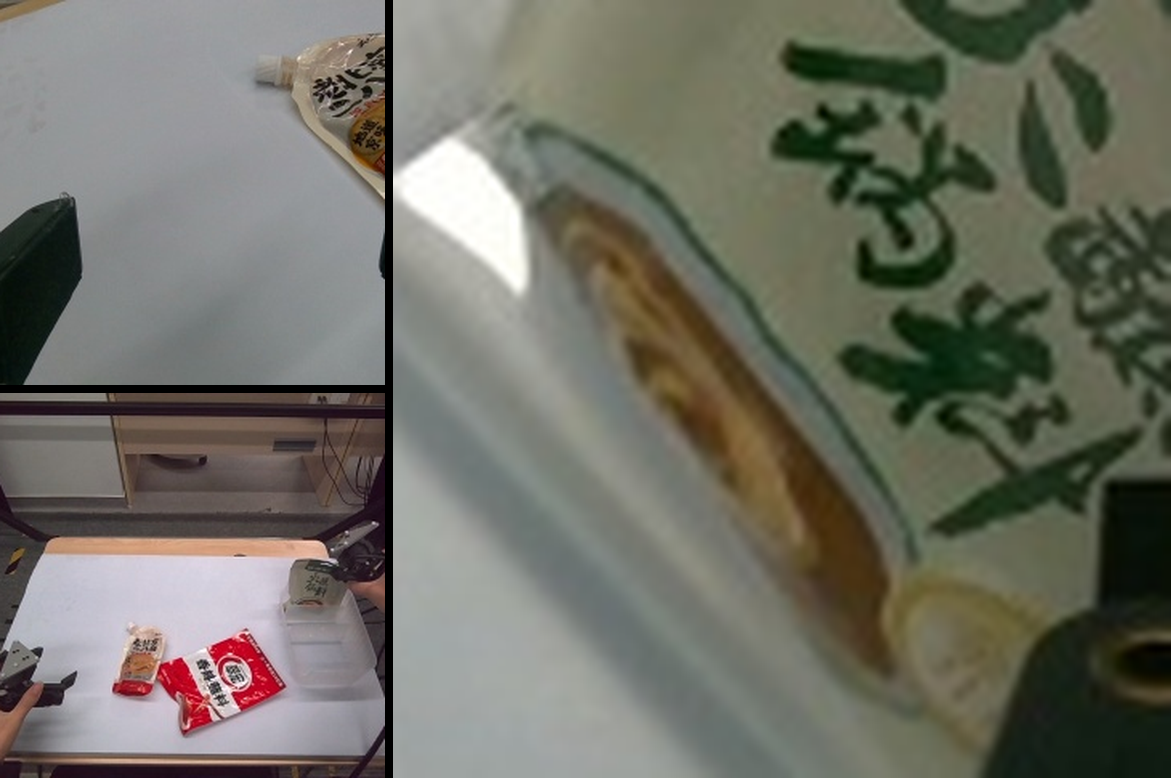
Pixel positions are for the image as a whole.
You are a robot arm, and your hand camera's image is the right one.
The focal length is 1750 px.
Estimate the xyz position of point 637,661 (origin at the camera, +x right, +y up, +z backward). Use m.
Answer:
(-0.016, -0.033, -0.227)

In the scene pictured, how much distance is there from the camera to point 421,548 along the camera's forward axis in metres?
0.227

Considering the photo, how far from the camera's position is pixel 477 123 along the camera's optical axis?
9.24 inches

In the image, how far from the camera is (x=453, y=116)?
23.5 centimetres

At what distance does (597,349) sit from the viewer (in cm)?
23.3

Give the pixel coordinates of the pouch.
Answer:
(894, 172)

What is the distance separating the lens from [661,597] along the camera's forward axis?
229mm

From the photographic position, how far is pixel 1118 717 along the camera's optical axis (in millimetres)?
67

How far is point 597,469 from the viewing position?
23.0 cm

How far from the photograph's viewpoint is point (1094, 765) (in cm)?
6.4
